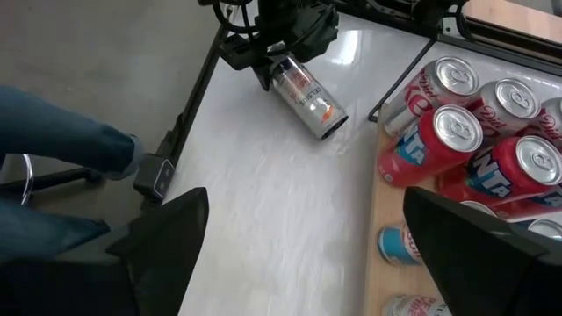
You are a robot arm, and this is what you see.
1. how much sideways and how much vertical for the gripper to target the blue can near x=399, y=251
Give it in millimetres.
120 right, 147 down
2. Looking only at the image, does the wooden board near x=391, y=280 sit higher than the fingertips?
No.
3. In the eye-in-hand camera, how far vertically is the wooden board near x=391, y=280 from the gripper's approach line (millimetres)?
199 down
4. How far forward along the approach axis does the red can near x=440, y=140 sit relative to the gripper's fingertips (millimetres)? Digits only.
171
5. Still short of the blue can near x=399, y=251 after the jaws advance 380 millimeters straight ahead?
No.
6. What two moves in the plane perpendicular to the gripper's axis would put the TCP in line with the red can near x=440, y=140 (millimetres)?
149 right, 26 down
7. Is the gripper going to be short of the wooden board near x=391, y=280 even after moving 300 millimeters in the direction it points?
No.
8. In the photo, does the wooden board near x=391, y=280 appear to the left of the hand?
No.
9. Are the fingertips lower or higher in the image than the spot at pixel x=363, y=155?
Lower.
